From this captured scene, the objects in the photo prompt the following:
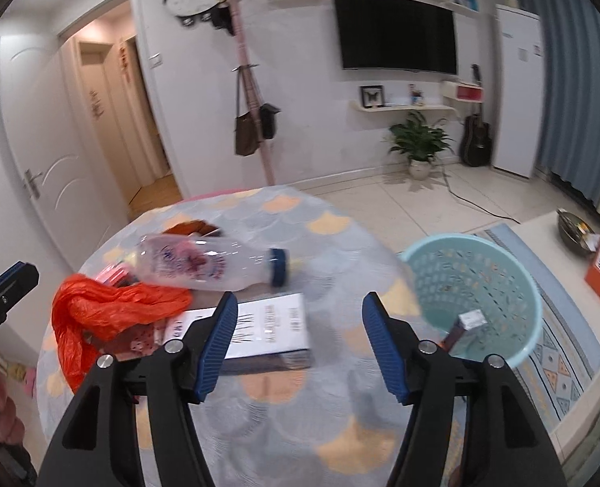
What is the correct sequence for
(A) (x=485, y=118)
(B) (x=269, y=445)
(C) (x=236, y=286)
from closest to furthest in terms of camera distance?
(B) (x=269, y=445) < (C) (x=236, y=286) < (A) (x=485, y=118)

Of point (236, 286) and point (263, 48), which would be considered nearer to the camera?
point (236, 286)

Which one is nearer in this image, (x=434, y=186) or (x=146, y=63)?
(x=146, y=63)

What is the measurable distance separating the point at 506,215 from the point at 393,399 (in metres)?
1.889

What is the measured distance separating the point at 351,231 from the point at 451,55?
2.172 m

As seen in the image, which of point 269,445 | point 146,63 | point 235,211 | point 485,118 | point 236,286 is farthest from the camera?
point 485,118

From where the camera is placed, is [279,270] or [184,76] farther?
[184,76]

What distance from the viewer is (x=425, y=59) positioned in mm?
1351

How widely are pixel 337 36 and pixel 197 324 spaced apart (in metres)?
1.880

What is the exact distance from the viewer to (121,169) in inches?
95.06

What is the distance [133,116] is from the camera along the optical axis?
230.6 centimetres

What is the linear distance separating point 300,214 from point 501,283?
0.387 m

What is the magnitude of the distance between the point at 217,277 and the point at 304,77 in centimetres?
167.0

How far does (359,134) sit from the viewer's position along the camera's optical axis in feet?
5.734

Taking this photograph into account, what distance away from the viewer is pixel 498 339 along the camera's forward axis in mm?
326

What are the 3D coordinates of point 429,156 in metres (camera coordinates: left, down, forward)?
(-0.999, -0.665, 1.656)

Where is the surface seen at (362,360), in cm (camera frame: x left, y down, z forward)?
(-5.2, 9.8, 18.9)

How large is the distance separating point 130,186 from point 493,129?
13.776ft

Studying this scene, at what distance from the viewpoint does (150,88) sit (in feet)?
4.095

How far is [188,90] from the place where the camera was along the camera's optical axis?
1.331 m

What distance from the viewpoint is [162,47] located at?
1082 mm

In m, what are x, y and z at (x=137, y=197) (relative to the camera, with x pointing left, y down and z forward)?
(2.031, -0.566, 2.605)

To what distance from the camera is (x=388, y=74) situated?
4.826ft
